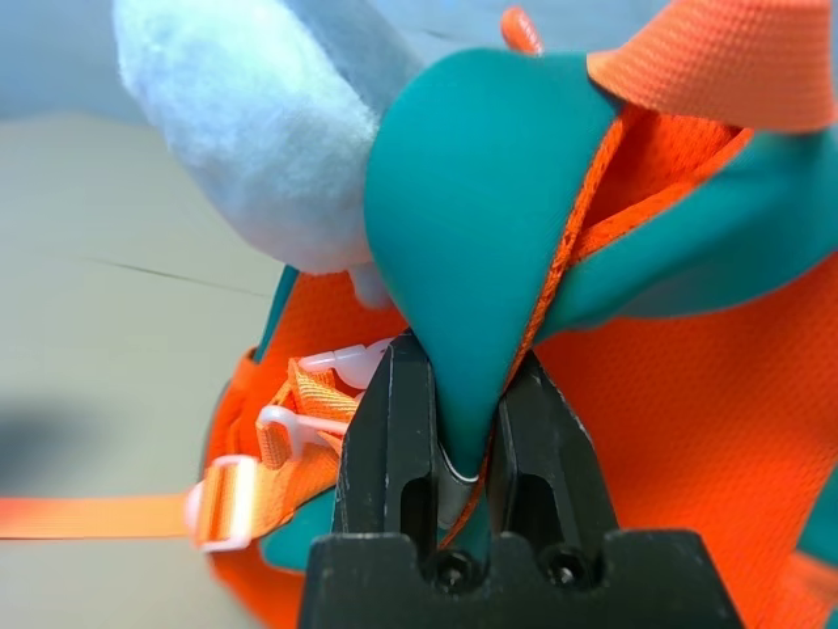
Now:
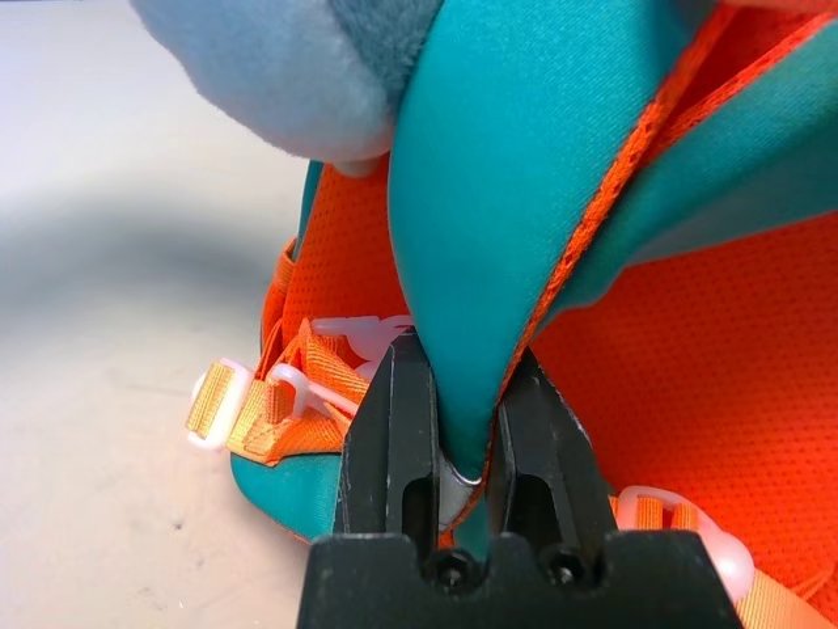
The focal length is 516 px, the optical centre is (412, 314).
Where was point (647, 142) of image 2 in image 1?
moved
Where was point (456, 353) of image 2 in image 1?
moved
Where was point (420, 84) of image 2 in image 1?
moved
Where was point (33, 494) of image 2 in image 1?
out of view
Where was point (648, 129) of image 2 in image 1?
moved
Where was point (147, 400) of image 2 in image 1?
out of view
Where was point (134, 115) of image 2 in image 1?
out of view
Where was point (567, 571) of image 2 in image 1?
on the gripper
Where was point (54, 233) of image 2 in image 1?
out of view
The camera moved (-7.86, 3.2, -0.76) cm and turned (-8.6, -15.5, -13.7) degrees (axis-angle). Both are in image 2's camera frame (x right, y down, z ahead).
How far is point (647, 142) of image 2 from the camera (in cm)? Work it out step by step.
Same point in image 1: it moved, so can't triangulate
Estimated depth ≈ 7.4 cm
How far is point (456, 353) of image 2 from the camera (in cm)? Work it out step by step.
Same point in image 1: it moved, so can't triangulate
Estimated depth ≈ 9.9 cm
